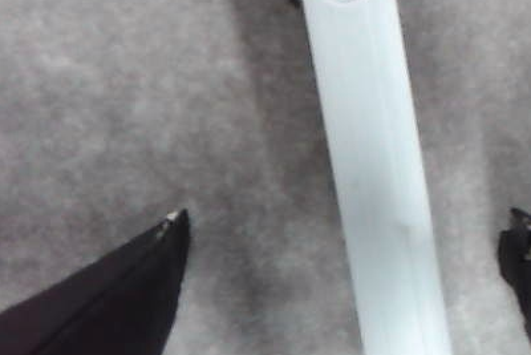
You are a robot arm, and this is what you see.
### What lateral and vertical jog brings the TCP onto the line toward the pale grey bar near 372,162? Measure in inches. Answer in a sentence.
For the TCP to aim directly at the pale grey bar near 372,162, the required in-plane correction is 0.2 inches right and 0.7 inches up.

